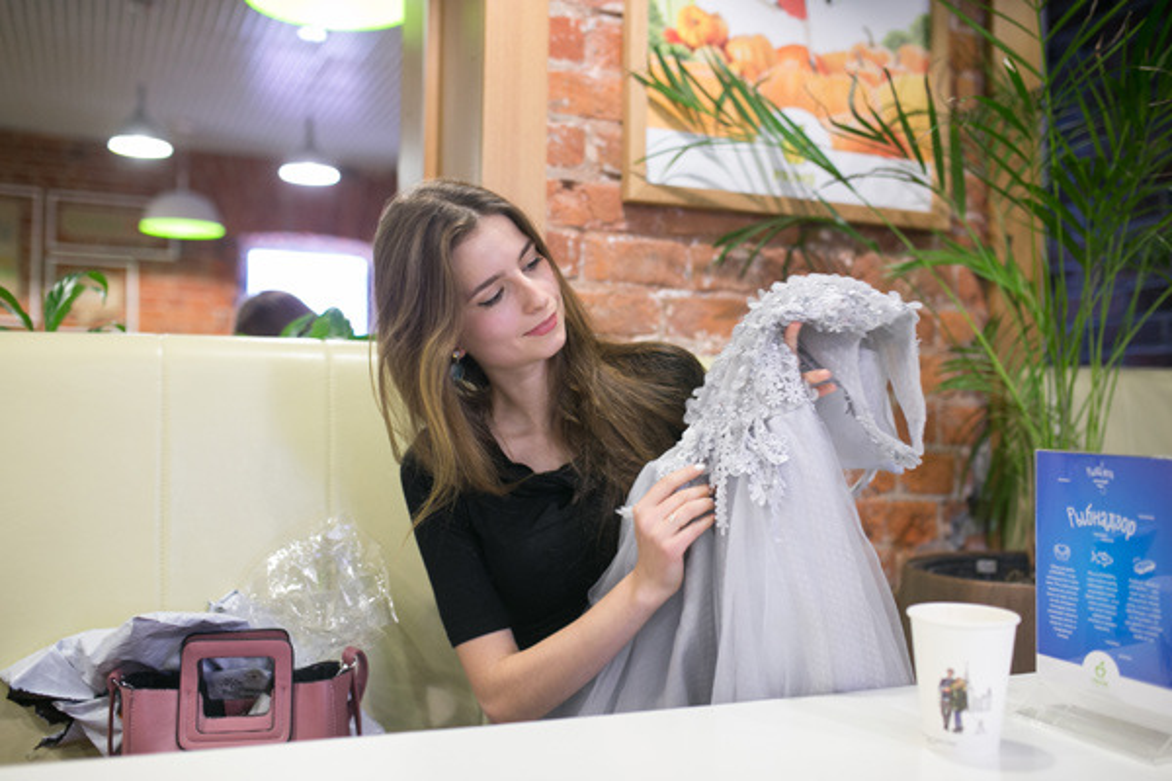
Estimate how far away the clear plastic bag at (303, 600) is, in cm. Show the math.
Opposite edges: (251, 628), (361, 532)
True span ≈ 22.3 cm
Span in the image = √((361 - 251)² + (628 - 532)²) = 146 px
Focal length ≈ 940 px
Depth = focal length · true span / span in the image = 940 · 22.3 / 146 = 143.6 cm
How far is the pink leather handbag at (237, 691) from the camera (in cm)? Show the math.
Opposite edges: (108, 699), (368, 678)
True span ≈ 32.5 cm
Span in the image = √((368 - 108)² + (699 - 678)²) = 261 px
Depth = focal length · true span / span in the image = 940 · 32.5 / 261 = 117.0 cm
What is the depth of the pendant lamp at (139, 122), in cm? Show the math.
Opposite edges: (140, 84), (140, 160)
True span ≈ 29.6 cm
Span in the image = 160 - 84 = 76 px
Depth = focal length · true span / span in the image = 940 · 29.6 / 76 = 366.1 cm
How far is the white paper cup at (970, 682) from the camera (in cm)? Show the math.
Opposite edges: (964, 603), (964, 759)
True span ≈ 10.5 cm
Span in the image = 759 - 603 = 156 px
Depth = focal length · true span / span in the image = 940 · 10.5 / 156 = 63.3 cm
